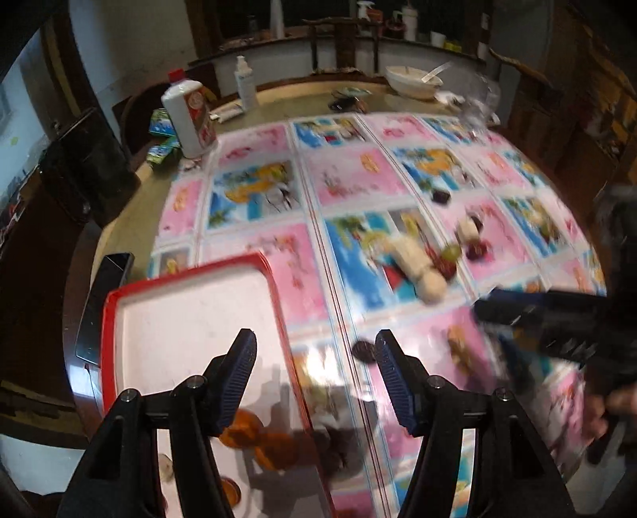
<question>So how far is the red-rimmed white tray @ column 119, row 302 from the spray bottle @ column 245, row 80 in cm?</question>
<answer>57.1</answer>
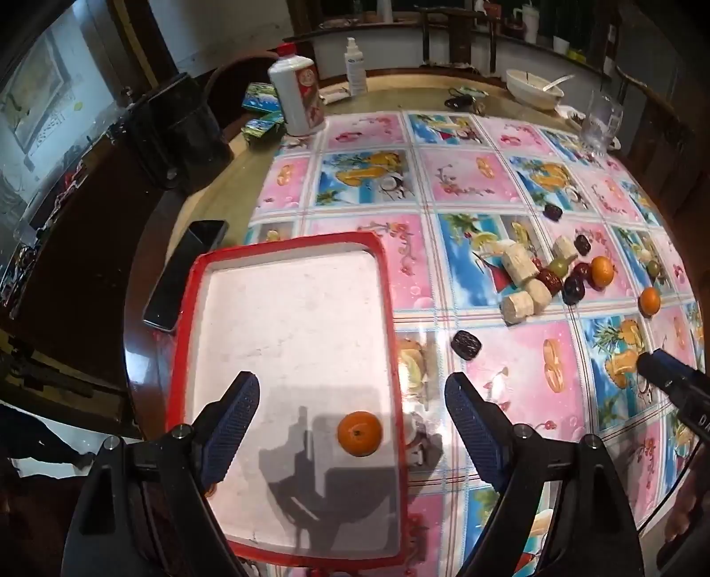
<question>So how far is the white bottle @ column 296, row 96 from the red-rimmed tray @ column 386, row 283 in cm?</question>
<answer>35.4</answer>
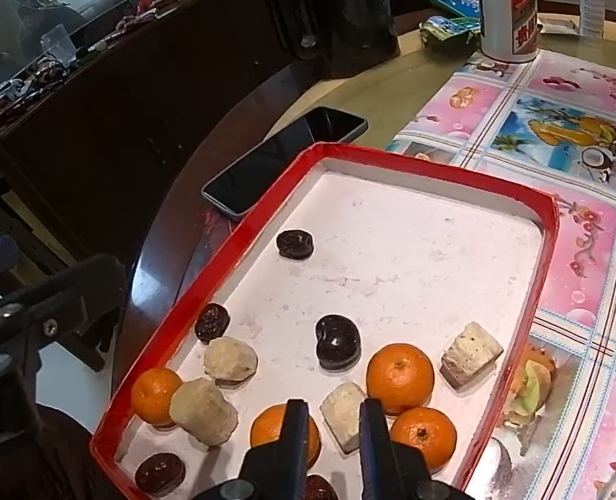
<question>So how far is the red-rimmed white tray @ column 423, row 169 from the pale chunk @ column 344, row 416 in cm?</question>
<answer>19.5</answer>
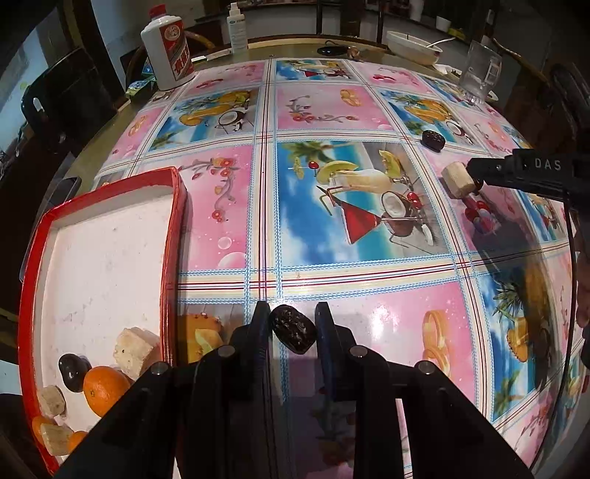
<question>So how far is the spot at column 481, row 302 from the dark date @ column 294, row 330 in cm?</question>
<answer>14.1</answer>
